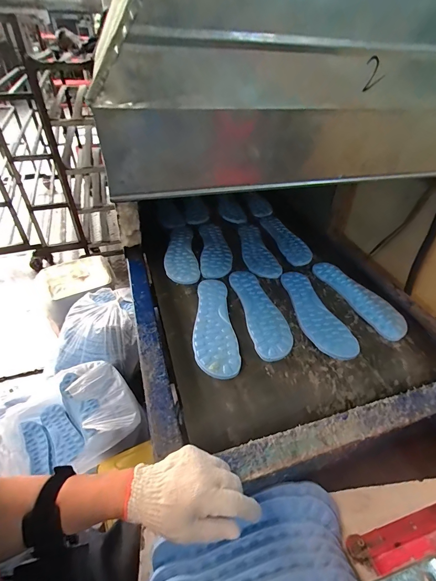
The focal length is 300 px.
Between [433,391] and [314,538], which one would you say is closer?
[314,538]

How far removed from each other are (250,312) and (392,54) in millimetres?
428

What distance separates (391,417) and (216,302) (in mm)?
354

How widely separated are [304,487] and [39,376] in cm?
121.3

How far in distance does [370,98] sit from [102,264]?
4.037ft

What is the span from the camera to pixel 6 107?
6.439 ft

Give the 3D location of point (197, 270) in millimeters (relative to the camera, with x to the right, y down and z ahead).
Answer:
(-50, -48, 711)

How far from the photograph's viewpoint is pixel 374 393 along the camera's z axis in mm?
506

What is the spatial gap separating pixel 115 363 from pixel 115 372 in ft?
0.260

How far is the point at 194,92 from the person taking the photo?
0.939 ft

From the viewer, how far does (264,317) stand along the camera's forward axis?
594 mm

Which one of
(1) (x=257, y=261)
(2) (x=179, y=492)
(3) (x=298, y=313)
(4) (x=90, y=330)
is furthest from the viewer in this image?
(4) (x=90, y=330)

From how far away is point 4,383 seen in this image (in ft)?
4.022

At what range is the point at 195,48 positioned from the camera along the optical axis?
0.867 feet

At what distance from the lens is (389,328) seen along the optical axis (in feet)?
1.910

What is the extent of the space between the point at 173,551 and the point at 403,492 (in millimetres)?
363

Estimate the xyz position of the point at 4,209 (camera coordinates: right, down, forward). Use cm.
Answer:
(-109.4, -41.6, 152.5)

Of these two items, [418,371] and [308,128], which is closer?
[308,128]

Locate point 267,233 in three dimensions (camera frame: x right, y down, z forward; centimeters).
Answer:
(15.3, -17.7, 92.7)

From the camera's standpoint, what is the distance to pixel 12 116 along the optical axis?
2096 mm

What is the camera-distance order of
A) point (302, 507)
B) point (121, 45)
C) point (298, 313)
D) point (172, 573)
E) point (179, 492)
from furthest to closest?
1. point (298, 313)
2. point (302, 507)
3. point (172, 573)
4. point (179, 492)
5. point (121, 45)

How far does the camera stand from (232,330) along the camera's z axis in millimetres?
572

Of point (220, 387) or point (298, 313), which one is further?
point (298, 313)
